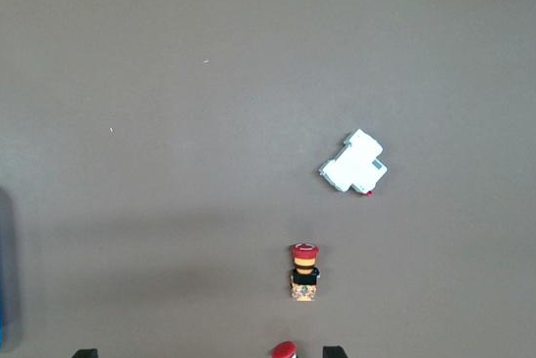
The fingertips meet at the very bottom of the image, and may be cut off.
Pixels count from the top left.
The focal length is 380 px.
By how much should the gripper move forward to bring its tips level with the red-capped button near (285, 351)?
It's 0.369 metres.
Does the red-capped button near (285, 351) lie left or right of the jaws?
Right, as far as I can tell.
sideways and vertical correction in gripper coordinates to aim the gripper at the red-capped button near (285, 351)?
You'd move 0.086 metres right and 0.181 metres down.
